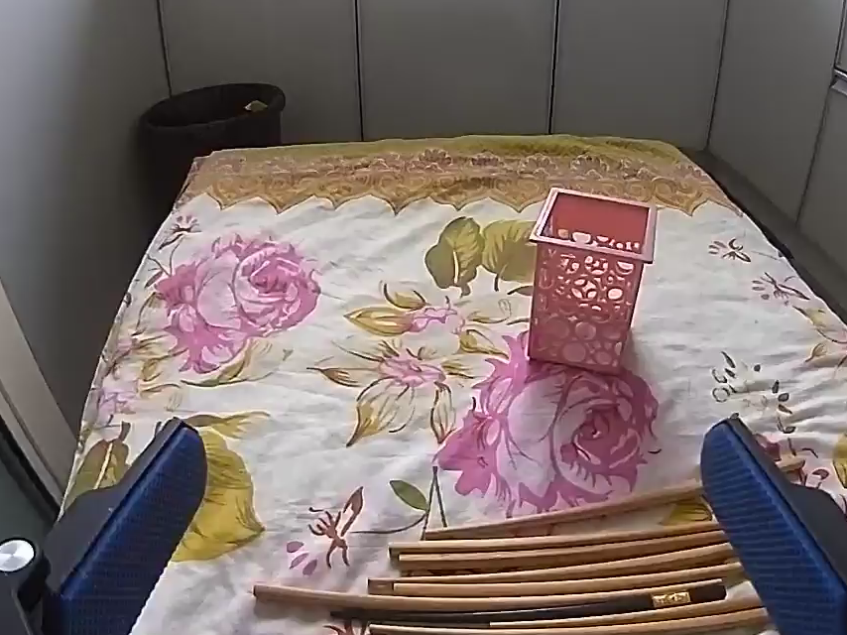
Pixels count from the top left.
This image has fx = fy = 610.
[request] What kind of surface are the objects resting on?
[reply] A floral-patterned cloth
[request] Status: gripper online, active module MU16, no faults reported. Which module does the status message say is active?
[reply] MU16
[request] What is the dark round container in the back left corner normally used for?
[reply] Holding rubbish
[request] how wide would u say the pink holder at pixel (591, 279) is
(Unit: cm) Answer in JSON.
[reply] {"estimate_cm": 6.8}
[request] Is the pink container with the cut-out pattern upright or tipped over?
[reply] Upright
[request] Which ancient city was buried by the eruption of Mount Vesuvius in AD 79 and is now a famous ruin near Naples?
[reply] The city was Pompeii.
